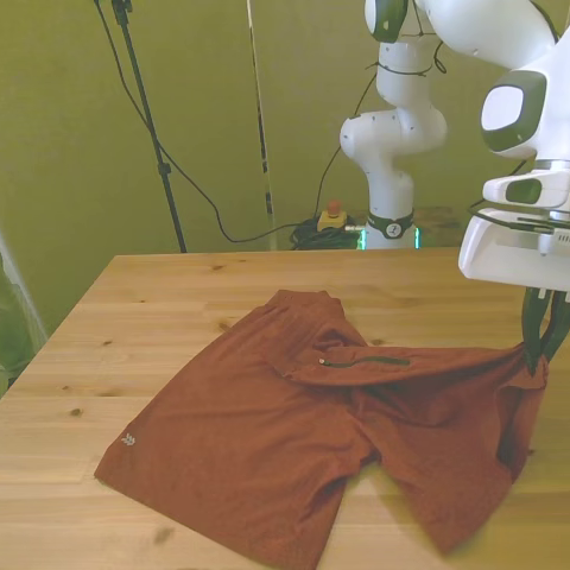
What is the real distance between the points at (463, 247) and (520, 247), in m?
0.054
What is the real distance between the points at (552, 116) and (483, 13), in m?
0.245
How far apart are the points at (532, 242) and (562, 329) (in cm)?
9.8
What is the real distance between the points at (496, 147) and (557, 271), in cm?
15.4
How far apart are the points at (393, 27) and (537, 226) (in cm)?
48.3
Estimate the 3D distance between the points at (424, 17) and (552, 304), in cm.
52.9
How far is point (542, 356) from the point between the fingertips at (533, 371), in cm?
2.2
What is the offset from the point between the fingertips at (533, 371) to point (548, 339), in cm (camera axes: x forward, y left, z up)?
-2.0, -0.6, 3.7
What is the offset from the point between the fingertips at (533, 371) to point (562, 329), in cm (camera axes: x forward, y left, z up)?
-2.5, -1.8, 4.8
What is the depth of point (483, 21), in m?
0.601
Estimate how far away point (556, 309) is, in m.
0.476
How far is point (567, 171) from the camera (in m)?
0.424
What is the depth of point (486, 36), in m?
0.613
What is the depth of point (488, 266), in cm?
47.1
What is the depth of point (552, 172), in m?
0.430
